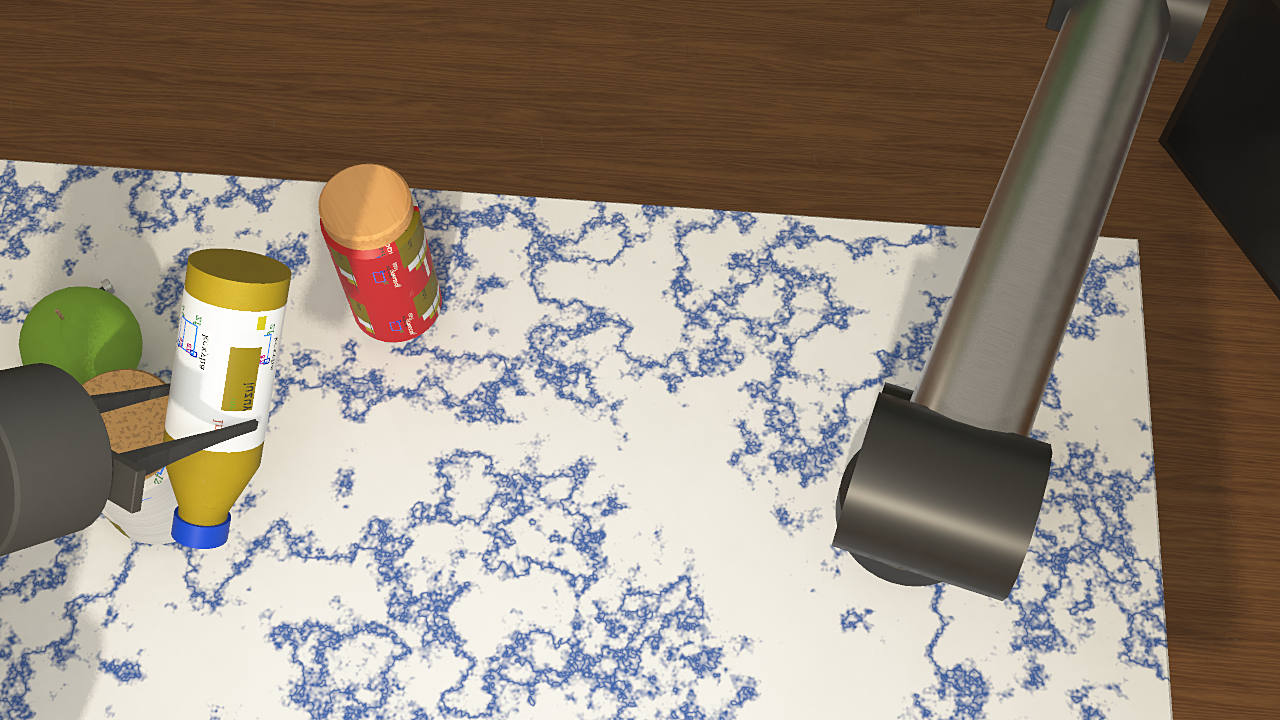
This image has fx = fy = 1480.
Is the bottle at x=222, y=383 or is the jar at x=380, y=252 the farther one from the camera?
The jar
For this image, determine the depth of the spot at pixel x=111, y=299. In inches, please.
39.8 inches
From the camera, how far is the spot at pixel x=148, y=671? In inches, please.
37.5 inches
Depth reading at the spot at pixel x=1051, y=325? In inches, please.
28.5 inches
